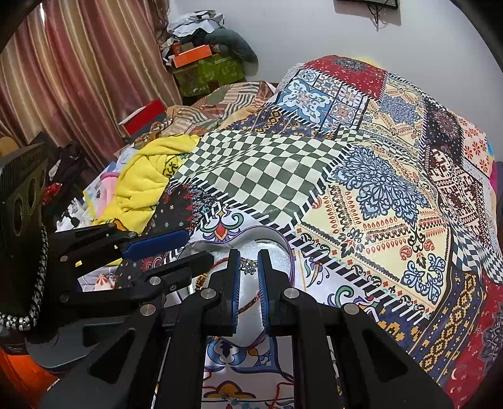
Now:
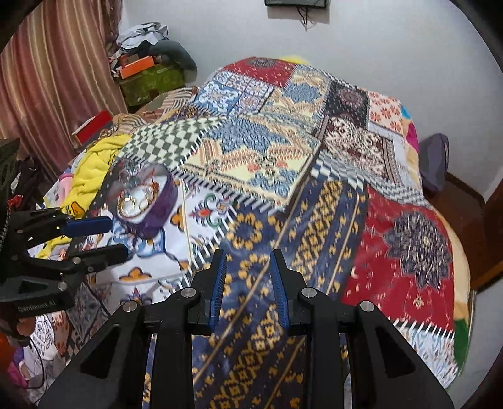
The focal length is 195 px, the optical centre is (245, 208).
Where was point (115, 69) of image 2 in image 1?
[168, 58]
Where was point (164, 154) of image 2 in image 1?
[264, 194]
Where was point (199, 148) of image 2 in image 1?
[324, 198]
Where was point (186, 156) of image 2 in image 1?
[303, 207]
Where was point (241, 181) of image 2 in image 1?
[394, 277]
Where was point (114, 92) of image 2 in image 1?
[167, 82]
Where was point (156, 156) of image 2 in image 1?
[248, 194]
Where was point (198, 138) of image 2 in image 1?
[321, 180]
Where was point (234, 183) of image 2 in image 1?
[386, 278]
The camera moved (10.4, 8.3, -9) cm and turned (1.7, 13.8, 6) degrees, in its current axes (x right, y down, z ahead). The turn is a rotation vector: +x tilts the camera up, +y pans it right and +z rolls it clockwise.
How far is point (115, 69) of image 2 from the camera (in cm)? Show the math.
In image 1: (168, 58)
Lens distortion: too large to triangulate
Depth ≈ 108.0 cm
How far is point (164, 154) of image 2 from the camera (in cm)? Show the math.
In image 1: (264, 194)
Lens distortion: too large to triangulate
Depth ≈ 30.2 cm
